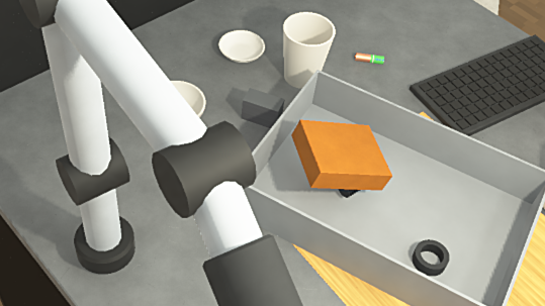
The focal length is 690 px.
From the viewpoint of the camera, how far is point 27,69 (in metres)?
1.10

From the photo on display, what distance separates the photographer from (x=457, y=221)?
3.326ft

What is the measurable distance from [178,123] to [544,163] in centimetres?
75.4

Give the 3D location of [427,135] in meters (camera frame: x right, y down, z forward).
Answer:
(0.236, -0.026, 1.061)

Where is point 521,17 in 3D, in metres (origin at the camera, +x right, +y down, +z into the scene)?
(0.959, -0.523, 2.688)

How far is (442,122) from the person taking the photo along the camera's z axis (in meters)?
1.14

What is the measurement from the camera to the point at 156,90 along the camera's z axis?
55.9 cm

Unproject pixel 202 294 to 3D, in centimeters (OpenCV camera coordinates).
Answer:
(-9.2, 18.5, 90.2)

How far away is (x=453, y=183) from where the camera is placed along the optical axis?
1.06 m

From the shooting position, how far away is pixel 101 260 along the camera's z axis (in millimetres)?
881

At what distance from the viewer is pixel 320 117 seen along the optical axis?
3.678ft

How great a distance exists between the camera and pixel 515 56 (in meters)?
1.25

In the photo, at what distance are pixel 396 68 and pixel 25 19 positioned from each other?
24.61 inches

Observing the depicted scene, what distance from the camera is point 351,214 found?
100.3cm
